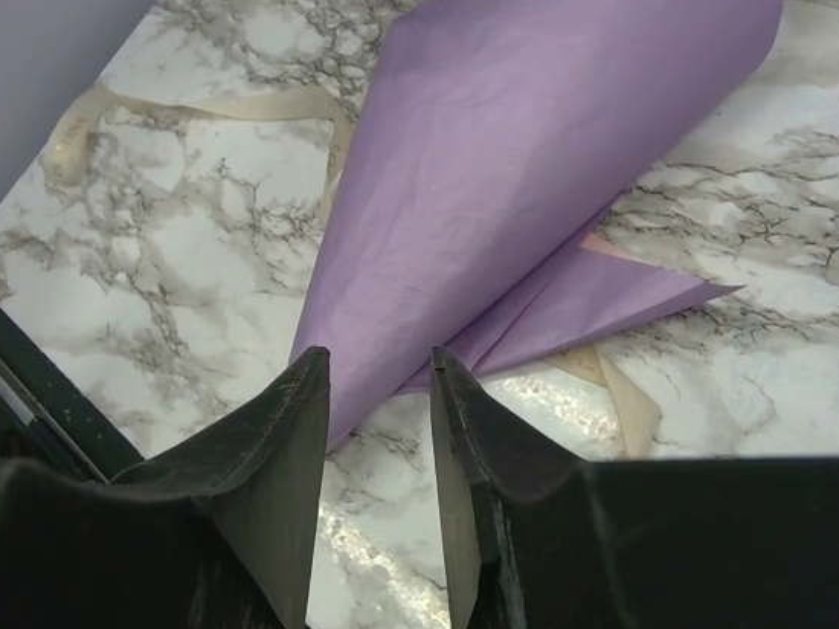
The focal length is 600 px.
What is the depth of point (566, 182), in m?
0.307
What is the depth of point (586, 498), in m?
0.035
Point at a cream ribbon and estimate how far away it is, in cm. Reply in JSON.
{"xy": [308, 103], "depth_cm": 50.1}
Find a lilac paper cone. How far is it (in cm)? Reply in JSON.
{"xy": [559, 66], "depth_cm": 30.4}
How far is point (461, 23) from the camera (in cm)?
33.3
